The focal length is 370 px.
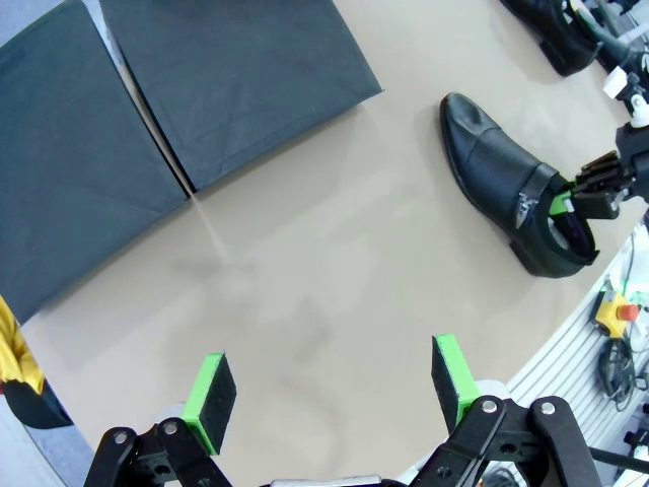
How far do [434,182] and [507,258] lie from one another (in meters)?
0.142

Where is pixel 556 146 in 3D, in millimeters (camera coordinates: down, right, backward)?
(-162, 359, -489)

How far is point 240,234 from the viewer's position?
0.373m

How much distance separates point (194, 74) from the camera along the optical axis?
11.57 inches

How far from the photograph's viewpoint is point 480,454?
7.5 cm

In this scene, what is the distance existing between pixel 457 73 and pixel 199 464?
529 millimetres

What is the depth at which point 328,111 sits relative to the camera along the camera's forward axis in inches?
13.39

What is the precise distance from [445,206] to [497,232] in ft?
0.276

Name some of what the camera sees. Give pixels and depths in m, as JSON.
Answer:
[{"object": "black stand", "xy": [233, 81], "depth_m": 0.308}]

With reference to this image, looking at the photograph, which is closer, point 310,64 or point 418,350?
point 310,64

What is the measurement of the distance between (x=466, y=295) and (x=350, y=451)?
0.759 ft

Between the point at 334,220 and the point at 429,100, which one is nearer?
the point at 334,220

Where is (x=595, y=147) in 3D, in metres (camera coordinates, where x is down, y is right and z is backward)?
(-0.182, 0.477, -0.517)

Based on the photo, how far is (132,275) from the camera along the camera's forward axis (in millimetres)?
344

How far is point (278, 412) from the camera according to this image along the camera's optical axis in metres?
0.364

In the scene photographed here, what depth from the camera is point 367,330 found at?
394 mm

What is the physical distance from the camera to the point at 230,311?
36.4 cm
